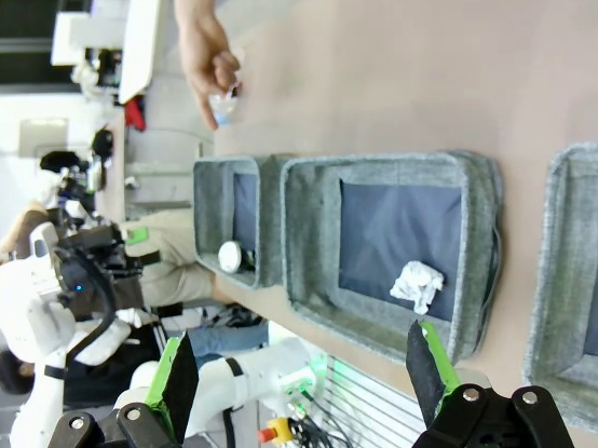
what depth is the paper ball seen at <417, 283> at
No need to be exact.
17 inches
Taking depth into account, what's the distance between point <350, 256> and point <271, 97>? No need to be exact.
14 inches
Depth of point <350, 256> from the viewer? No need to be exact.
22 inches
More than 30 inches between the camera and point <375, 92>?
no
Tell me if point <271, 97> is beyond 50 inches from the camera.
no
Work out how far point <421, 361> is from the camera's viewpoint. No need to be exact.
5 inches
